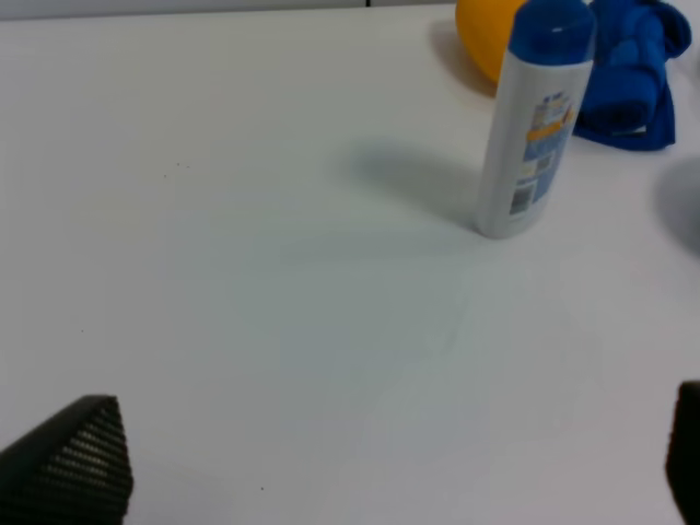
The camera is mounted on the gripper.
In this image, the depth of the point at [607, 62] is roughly 0.477 m.
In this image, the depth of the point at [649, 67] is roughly 0.464 m.
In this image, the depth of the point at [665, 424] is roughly 0.351 m.
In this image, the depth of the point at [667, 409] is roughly 0.356 m.
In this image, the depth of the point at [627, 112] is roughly 0.474 m.
